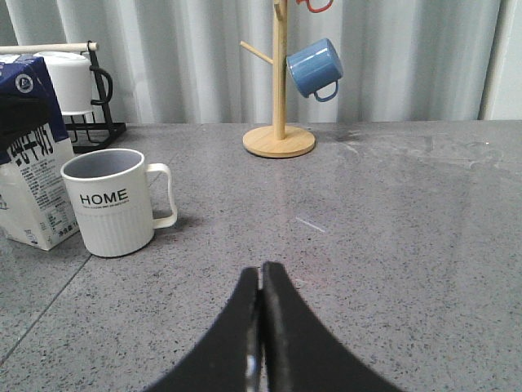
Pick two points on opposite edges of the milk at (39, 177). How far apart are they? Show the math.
Physical size ~ 20.7 cm
Opposite edges: (39, 56), (39, 248)
Size in the image = 248 - 56 = 192 px
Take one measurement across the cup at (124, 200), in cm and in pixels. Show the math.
Physical size ~ 11.9 cm
Opposite edges: (107, 148), (141, 248)
Size in the image = sqrt((141 - 107)**2 + (248 - 148)**2) = 106 px
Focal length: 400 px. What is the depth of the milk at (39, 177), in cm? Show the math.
Distance from the camera = focal length * physical size / size in the image = 400 * 20.7 / 192 = 43.1 cm
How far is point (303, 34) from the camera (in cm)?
77.1
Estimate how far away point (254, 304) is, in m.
0.09
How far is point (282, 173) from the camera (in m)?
0.60
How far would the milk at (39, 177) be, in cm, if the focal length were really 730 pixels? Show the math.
Distance from the camera = focal length * physical size / size in the image = 730 * 20.7 / 192 = 78.7 cm
